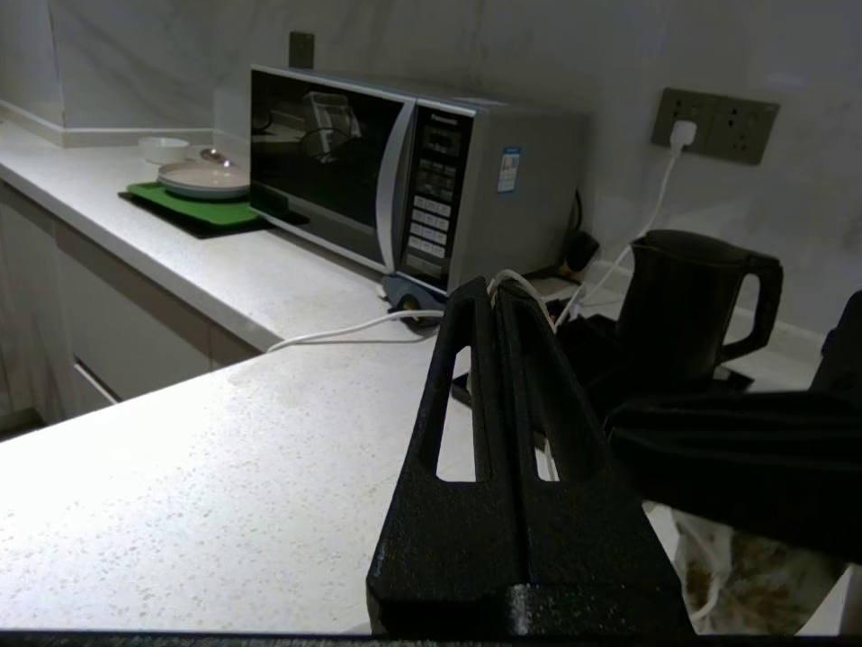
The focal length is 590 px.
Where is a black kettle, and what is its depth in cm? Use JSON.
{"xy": [689, 272], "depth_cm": 67.2}
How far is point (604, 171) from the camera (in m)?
1.02
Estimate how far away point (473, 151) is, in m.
0.76
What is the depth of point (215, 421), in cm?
56.7
